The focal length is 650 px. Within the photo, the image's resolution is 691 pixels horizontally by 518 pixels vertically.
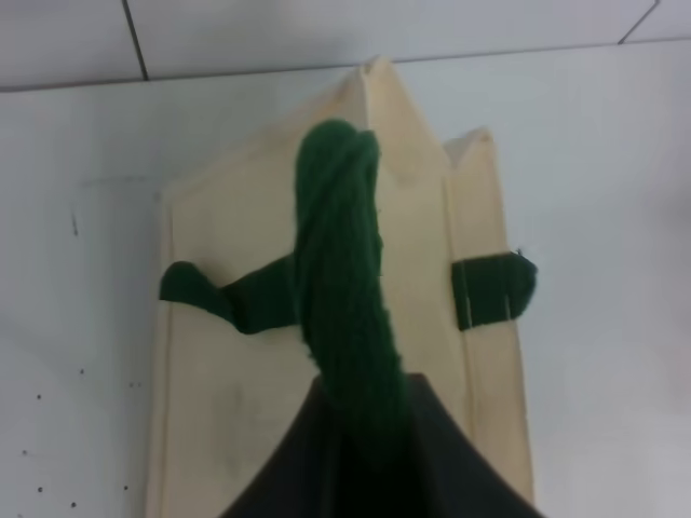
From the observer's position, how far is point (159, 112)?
49.6 cm

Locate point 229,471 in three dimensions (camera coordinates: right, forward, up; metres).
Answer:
(-0.081, 0.437, -0.138)

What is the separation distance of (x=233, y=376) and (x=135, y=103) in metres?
0.219

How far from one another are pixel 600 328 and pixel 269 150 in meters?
0.289

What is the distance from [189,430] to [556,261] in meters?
0.303

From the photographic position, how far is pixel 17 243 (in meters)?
0.462

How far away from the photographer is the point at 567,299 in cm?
51.3

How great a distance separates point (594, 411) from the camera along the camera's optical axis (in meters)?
0.498

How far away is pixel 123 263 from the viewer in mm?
469

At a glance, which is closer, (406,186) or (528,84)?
(406,186)

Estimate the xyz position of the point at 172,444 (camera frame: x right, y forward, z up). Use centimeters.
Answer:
(-12.1, 44.4, -12.2)

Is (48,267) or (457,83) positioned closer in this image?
(48,267)

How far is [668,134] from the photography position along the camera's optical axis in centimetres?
55.6

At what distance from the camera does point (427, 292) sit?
0.470 m

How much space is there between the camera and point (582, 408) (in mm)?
497

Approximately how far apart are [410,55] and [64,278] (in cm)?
31.4

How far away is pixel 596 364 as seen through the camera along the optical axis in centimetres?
50.6

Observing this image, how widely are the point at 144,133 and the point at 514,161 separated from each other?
0.289 meters

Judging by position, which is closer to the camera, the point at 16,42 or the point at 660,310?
the point at 16,42

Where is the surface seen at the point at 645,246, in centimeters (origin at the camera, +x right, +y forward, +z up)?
(23.6, 53.2, 1.3)

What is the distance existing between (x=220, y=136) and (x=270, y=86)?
5.7 cm
